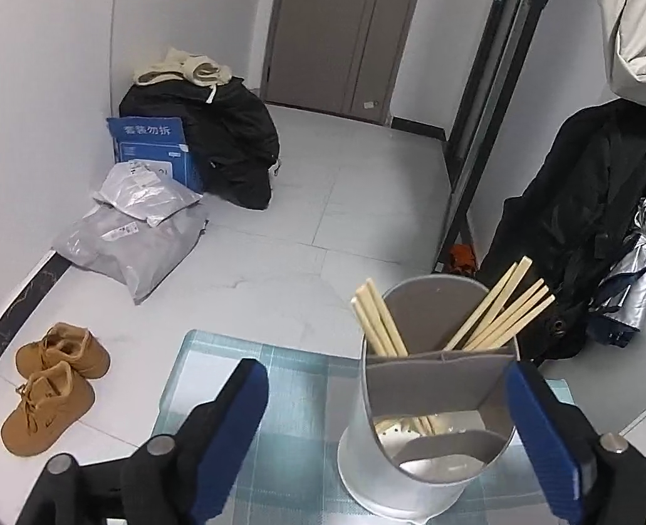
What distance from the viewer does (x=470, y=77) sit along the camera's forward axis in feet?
6.055

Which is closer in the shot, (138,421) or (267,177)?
(138,421)

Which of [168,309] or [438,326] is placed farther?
[168,309]

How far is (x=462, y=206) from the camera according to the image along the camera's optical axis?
102.3 centimetres

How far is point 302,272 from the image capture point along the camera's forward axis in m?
1.162

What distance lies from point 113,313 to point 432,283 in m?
0.933

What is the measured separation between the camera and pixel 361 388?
22.0 cm

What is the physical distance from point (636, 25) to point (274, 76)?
7.747 feet

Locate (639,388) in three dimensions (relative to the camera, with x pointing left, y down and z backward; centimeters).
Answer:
(-41.8, 17.3, -37.0)

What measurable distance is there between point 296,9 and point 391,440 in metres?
2.481

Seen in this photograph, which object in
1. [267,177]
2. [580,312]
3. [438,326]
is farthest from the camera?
[267,177]

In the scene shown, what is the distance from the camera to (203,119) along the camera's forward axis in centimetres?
110.8

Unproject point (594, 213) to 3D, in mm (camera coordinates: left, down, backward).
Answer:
(-330, -64, -388)

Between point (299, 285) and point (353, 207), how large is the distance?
0.514m

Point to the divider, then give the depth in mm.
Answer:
(437, 381), 243 mm

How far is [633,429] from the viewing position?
373mm

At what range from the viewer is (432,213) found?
1555mm

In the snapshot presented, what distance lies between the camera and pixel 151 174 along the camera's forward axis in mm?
1117

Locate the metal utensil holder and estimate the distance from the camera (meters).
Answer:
[424,444], 0.219 meters
